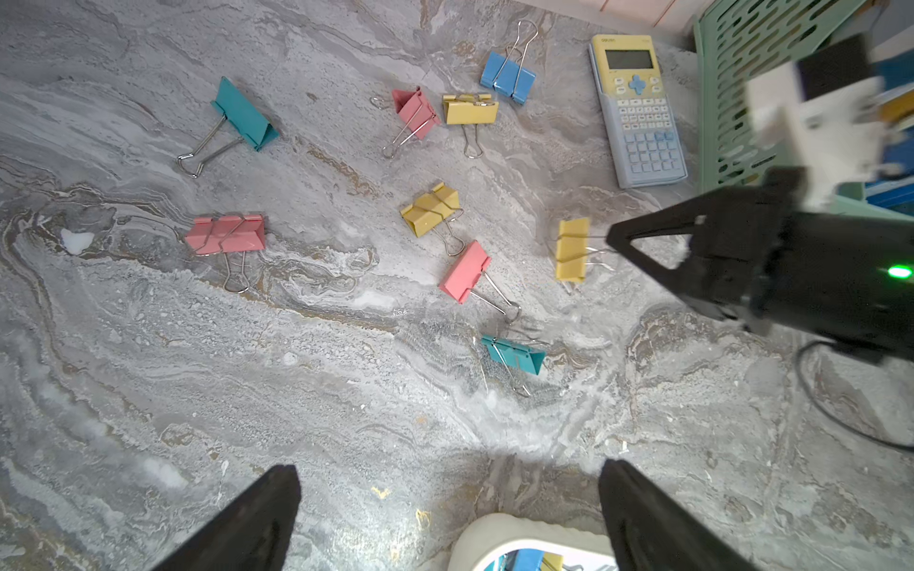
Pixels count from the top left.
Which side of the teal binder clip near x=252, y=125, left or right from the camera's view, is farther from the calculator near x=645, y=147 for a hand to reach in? Left.
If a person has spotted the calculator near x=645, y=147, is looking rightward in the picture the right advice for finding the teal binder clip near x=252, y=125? No.
